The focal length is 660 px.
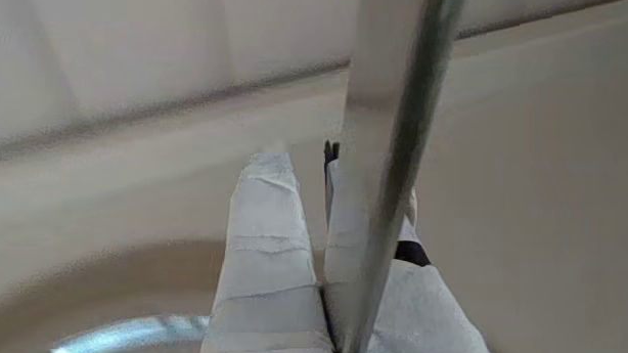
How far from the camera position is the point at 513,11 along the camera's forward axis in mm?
359

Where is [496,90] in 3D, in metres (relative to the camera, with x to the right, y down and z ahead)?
(0.096, -0.045, 0.360)

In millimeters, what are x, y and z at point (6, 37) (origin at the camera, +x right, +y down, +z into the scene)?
(-132, -60, 275)

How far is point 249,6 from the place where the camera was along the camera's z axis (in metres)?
0.306

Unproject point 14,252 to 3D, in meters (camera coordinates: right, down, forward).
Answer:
(-0.139, 0.035, 0.295)

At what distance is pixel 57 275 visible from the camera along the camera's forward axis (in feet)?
0.938

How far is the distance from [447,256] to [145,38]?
0.170m

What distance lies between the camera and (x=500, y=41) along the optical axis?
35.1 centimetres

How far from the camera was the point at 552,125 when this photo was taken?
353 millimetres

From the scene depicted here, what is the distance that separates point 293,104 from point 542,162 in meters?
0.129

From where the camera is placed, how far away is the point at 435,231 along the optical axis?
31.1 cm

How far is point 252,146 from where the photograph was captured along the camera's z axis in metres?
0.328

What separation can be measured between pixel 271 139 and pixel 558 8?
173 mm

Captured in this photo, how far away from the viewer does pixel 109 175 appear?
0.309m

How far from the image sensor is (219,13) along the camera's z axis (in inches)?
11.95

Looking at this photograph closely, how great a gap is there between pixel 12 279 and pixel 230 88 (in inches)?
5.46
